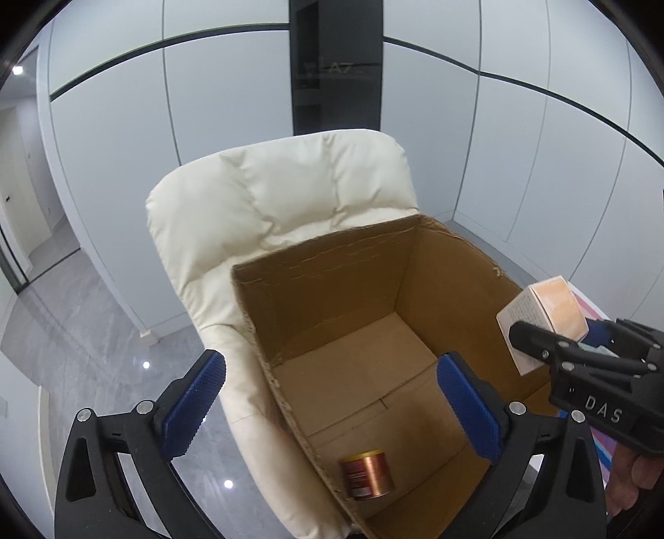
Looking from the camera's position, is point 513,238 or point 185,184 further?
point 513,238

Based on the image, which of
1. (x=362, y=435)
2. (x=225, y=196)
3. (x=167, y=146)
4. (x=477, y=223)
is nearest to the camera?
(x=362, y=435)

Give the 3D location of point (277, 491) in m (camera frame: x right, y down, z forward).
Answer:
(-0.050, 0.201, 0.177)

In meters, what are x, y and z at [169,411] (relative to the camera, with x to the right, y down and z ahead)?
(-0.051, 0.042, 0.061)

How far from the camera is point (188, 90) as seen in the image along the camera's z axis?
1.551 ft

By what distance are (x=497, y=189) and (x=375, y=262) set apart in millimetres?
1330

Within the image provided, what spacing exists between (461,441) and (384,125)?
105.3 centimetres

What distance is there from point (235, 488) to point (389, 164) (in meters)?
0.938

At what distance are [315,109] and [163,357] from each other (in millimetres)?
1098

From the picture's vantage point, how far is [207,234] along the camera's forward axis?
13.26 inches

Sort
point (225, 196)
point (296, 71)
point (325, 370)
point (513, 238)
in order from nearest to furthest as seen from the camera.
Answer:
point (225, 196) → point (325, 370) → point (296, 71) → point (513, 238)

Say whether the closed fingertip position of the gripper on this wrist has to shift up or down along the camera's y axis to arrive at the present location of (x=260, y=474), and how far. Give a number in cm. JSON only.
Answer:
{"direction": "down", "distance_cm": 15.8}

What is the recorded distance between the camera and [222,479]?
0.540m

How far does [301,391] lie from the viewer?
0.363 meters

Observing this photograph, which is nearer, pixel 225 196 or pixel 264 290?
pixel 264 290

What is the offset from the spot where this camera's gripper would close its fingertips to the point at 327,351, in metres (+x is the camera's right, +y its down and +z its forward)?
(-0.005, 0.086, 0.289)

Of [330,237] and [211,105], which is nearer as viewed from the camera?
[330,237]

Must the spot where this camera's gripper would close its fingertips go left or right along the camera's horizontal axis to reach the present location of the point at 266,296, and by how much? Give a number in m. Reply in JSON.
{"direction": "left", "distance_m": 0.077}

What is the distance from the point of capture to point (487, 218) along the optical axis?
133.7 centimetres

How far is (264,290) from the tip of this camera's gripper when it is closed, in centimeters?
18.0

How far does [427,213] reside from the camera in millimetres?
1399

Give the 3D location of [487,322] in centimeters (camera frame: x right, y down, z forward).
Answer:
(21.1, 5.7, 29.5)

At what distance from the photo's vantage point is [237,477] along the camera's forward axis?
1.813 feet

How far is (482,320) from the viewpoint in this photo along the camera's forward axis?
30.3 centimetres

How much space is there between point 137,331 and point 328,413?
3.521 ft

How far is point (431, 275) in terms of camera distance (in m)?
0.368

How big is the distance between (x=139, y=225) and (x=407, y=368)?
0.833 metres
